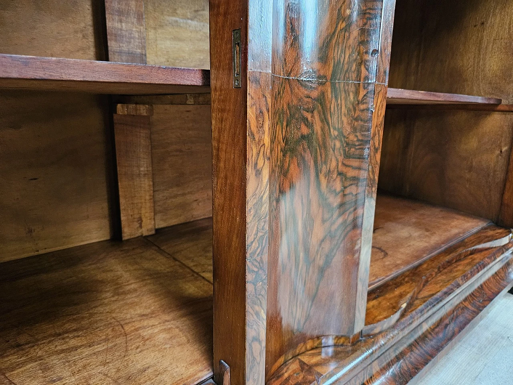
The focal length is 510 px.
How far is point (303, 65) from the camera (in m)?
0.84
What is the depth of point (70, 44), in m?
1.20
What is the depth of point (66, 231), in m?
1.30
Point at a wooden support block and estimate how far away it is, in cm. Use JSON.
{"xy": [134, 169], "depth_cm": 133.8}
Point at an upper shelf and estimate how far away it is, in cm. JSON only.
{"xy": [435, 98], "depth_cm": 110.3}
